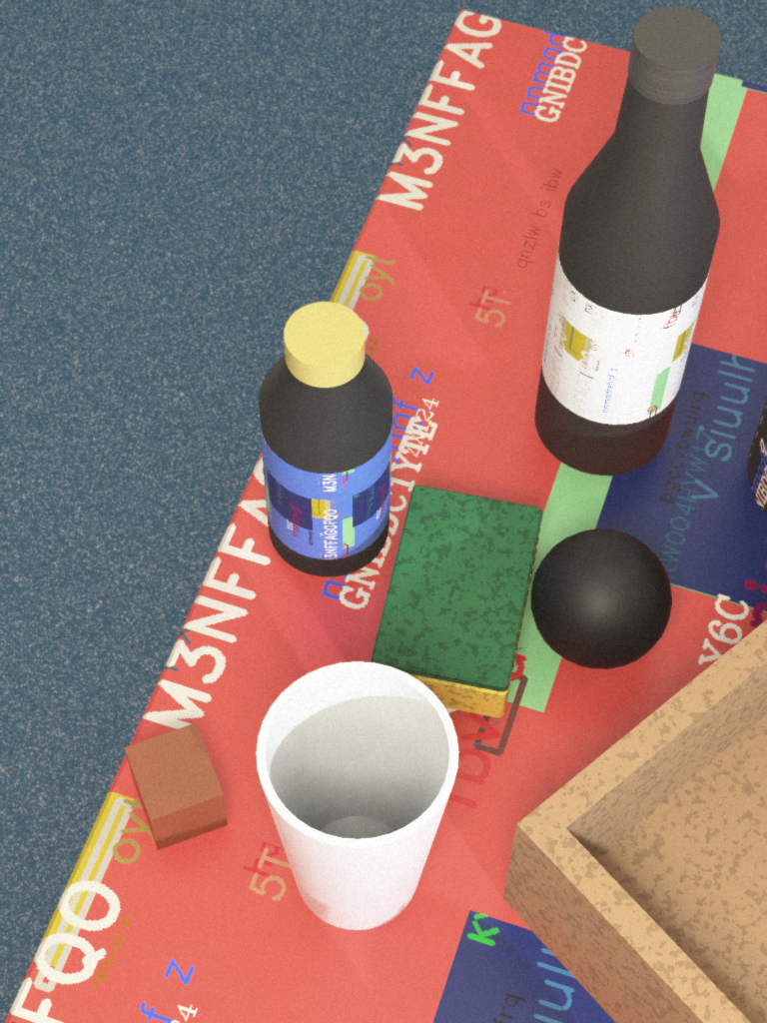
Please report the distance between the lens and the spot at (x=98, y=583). About 158.8 centimeters.
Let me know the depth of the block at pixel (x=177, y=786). About 71.2 centimeters.
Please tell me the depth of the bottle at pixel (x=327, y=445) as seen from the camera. About 71.3 centimeters.
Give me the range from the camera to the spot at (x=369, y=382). About 71.1 centimeters.
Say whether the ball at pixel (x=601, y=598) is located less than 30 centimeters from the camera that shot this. No.
